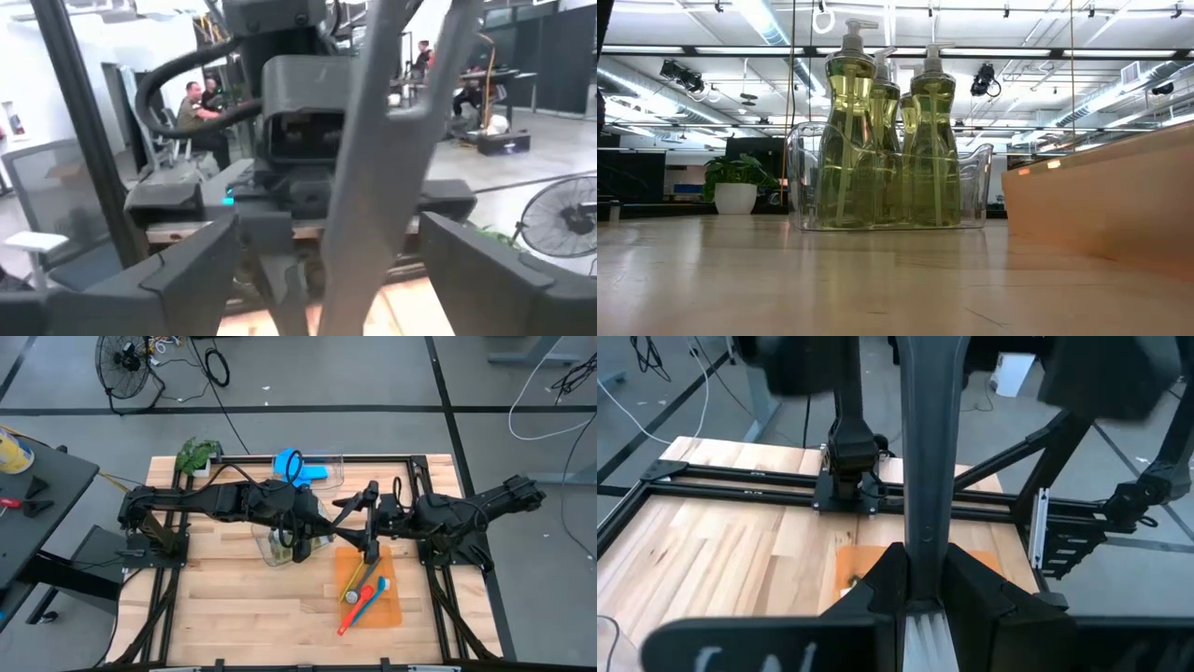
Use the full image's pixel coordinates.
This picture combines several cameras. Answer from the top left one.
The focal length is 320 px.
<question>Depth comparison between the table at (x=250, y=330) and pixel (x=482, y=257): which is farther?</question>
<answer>table at (x=250, y=330)</answer>
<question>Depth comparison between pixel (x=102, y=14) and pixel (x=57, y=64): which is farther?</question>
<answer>pixel (x=102, y=14)</answer>
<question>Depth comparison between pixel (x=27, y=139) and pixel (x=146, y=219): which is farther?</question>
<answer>pixel (x=27, y=139)</answer>
